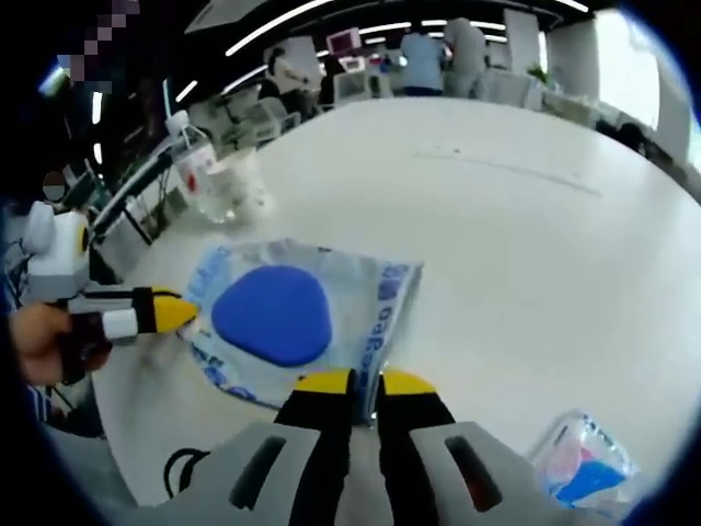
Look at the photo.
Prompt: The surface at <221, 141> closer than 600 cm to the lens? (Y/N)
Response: Y

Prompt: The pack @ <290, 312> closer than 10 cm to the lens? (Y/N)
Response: N

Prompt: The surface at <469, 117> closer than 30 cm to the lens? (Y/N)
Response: N

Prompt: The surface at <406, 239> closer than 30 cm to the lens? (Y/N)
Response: Y

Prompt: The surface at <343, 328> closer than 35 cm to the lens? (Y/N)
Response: Y

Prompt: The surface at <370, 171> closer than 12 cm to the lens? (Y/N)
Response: N

